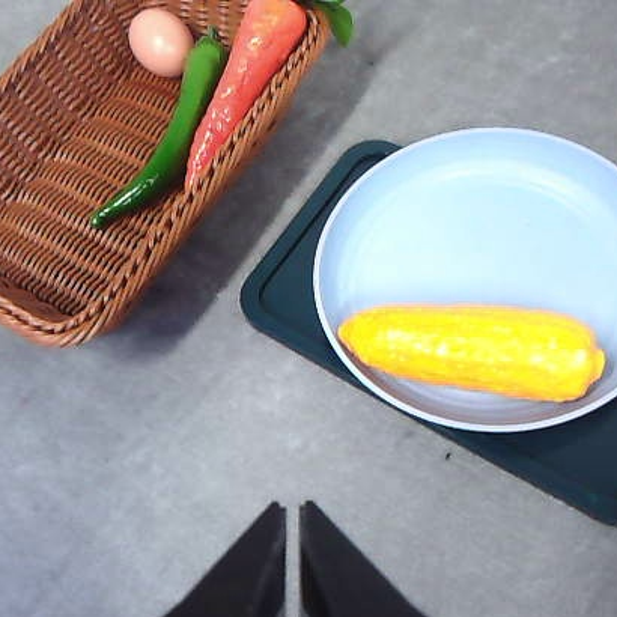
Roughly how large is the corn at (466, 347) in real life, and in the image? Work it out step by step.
Actual span ≈ 13.7 cm
Opposite edges: (338, 334), (603, 361)
Span in the image = √((603 − 338)² + (361 − 334)²) = 266 px
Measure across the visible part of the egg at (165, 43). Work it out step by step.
Actual span ≈ 4.8 cm
Opposite edges: (128, 29), (187, 52)
Span in the image = √((187 − 128)² + (52 − 29)²) = 63 px
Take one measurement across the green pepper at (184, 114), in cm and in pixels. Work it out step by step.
Actual span ≈ 13.8 cm
Opposite edges: (127, 211), (224, 48)
Span in the image = √((224 − 127)² + (211 − 48)²) = 190 px
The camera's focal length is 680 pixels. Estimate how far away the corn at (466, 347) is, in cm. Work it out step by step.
Distance = focal length × actual span ÷ span in the image = 680 × 13.7 ÷ 266 = 35.0 cm
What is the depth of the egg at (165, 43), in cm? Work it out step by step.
Distance = focal length × actual span ÷ span in the image = 680 × 4.8 ÷ 63 = 51.8 cm
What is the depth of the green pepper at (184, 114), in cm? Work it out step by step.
Distance = focal length × actual span ÷ span in the image = 680 × 13.8 ÷ 190 = 49.4 cm
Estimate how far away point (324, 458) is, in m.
0.385
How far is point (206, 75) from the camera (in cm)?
47.0
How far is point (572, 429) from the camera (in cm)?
36.6
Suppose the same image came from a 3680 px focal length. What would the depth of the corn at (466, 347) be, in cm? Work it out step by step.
Distance = focal length × actual span ÷ span in the image = 3680 × 13.7 ÷ 266 = 189.5 cm
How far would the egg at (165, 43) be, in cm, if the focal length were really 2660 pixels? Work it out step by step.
Distance = focal length × actual span ÷ span in the image = 2660 × 4.8 ÷ 63 = 202.7 cm
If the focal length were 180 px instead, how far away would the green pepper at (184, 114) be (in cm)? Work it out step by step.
Distance = focal length × actual span ÷ span in the image = 180 × 13.8 ÷ 190 = 13.1 cm
